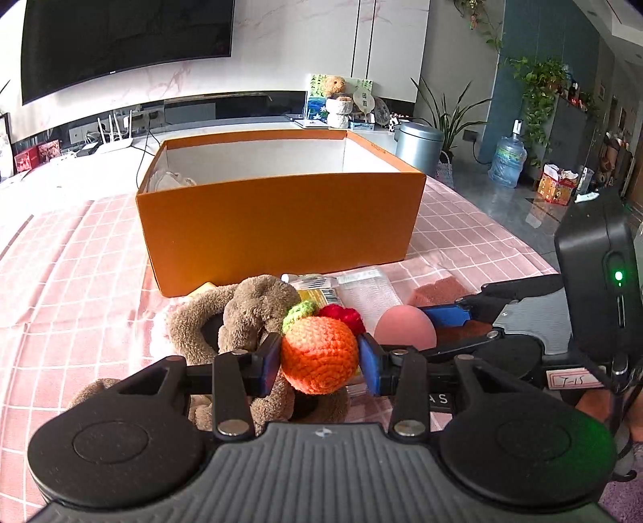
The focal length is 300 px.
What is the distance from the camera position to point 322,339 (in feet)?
0.426

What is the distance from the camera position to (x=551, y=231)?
1.575 metres

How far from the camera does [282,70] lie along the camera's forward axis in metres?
1.343

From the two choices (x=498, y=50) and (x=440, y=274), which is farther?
(x=498, y=50)

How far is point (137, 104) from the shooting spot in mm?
1165

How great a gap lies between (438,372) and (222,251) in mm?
229

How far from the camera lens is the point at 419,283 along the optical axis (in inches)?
13.19

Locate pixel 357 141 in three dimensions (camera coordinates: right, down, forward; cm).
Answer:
(5.4, -20.0, 43.3)

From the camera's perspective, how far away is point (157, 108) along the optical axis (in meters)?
1.224

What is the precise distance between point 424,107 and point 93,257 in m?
2.067

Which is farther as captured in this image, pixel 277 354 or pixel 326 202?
pixel 326 202

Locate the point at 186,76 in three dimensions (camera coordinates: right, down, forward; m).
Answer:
(-0.695, -0.997, 1.185)

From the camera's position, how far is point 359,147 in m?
0.432

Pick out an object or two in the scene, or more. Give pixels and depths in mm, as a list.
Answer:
- grey bin [418,147]: 1391 mm
- crocheted orange fruit [320,354]: 126 mm
- brown plush toy [241,318]: 153 mm
- open orange box [281,225]: 277 mm

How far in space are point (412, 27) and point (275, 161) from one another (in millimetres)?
1745

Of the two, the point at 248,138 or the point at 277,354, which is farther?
the point at 248,138

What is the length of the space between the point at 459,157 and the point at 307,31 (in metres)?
1.517

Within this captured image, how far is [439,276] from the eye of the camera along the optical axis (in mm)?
349
